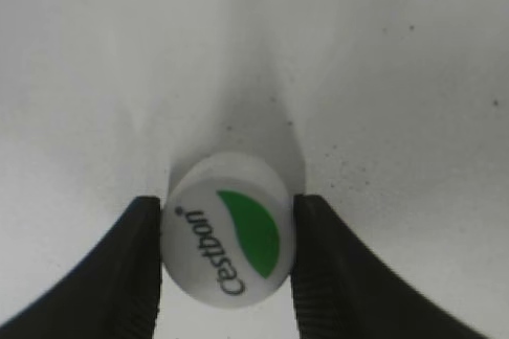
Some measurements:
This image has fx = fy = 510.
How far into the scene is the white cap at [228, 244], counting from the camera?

Around 109 millimeters.

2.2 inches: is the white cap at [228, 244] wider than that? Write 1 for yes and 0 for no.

0

